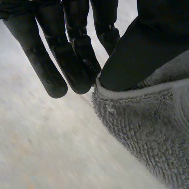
[request] What's the depth of pixel (100, 173) in this frame, in cm?
[reply] 51.1 cm
[request] How far is pixel (32, 123) from me, looking through this camera, in cm?
[reply] 64.6 cm
[request] Is it more than 70 cm from the camera to pixel (85, 166)? Answer yes or no.
[reply] no
[request] Quick one: depth of pixel (5, 133), in cm?
[reply] 64.1 cm
[request] Please report the distance between the lens and pixel (85, 133). In cm, please.
[reply] 59.4 cm
